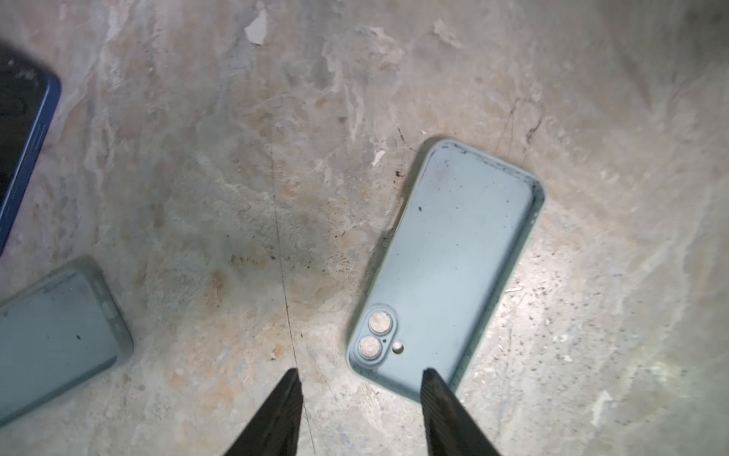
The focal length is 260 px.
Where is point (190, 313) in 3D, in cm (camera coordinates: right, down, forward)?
(-12.2, 5.3, 18.5)

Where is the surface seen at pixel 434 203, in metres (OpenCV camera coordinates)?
(0.048, -0.019, 0.163)

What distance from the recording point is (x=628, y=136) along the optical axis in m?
0.15

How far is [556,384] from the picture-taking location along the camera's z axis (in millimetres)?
163

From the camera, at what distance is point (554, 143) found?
0.510 feet

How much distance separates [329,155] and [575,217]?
158 mm

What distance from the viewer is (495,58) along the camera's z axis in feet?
0.51

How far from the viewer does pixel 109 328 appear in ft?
0.61

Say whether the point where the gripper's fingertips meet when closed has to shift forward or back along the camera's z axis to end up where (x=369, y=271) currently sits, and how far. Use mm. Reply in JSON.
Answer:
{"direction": "forward", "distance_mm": 77}

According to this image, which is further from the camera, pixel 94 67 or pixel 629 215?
pixel 94 67

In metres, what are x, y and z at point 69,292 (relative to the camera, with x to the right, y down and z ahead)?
(-0.216, 0.040, 0.190)

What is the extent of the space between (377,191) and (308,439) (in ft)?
0.56

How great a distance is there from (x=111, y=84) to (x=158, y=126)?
44 mm

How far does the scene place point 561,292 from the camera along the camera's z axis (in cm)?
16.0

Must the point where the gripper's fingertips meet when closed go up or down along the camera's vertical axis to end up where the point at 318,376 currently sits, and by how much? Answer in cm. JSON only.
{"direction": "down", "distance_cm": 4.1}

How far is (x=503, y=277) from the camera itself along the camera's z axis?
161 mm

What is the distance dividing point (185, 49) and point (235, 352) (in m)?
0.20

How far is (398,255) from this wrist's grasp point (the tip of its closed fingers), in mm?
87

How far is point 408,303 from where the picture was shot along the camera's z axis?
16.8 cm

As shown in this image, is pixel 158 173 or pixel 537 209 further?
pixel 158 173

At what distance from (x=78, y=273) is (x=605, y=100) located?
0.36 meters

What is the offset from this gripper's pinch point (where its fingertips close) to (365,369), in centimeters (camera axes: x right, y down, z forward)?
(0.5, 3.4, 7.9)

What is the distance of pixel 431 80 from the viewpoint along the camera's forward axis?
0.525ft

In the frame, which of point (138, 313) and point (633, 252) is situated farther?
point (138, 313)
